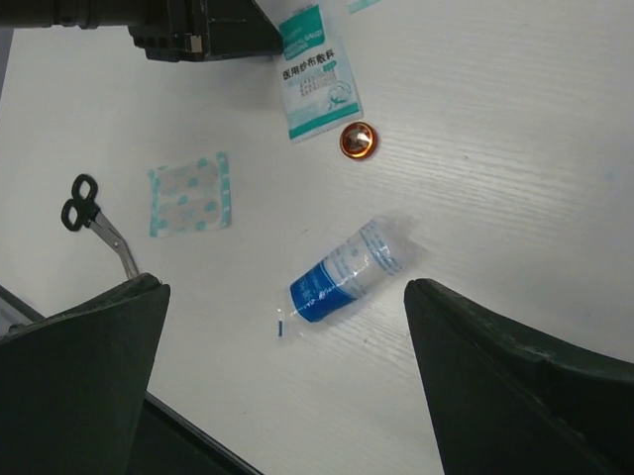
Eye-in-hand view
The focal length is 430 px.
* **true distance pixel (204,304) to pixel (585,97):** 0.305 meters
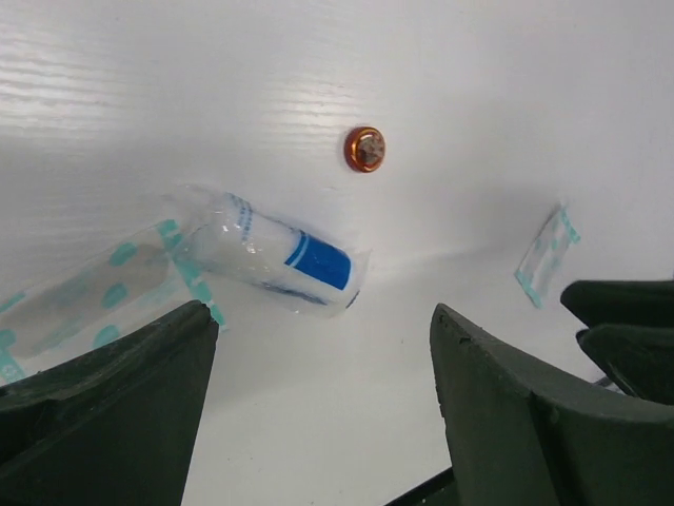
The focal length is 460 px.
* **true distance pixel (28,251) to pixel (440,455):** 0.344 meters
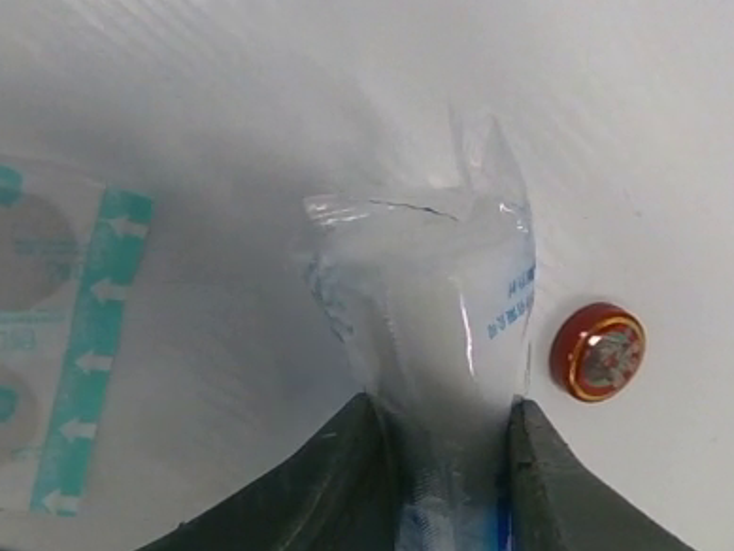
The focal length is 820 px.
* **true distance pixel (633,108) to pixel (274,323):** 0.096 meters
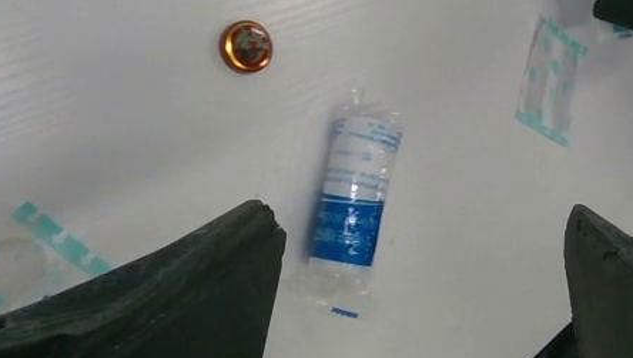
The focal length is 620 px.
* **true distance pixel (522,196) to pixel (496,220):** 0.032 meters
